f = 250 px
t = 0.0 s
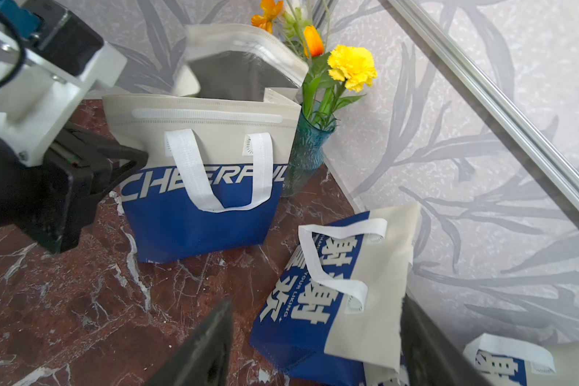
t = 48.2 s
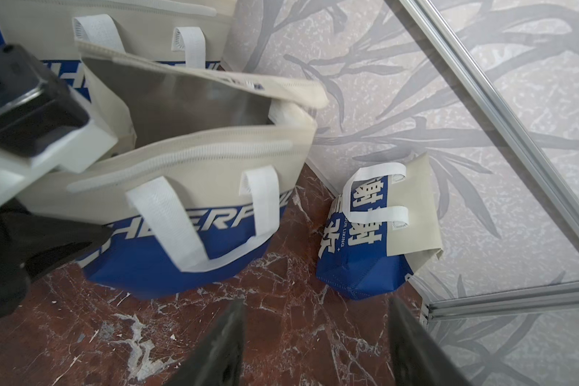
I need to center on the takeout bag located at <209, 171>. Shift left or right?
The takeout bag located at <209, 171>? left.
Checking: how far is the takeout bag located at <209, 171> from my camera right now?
Close to 17.4 centimeters.
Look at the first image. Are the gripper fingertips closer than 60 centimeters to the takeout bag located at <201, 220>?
Yes.
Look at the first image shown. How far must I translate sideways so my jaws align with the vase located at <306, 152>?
Should be 2.1 centimeters to the left.
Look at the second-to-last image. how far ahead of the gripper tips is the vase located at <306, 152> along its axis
About 39.2 centimeters along the axis.
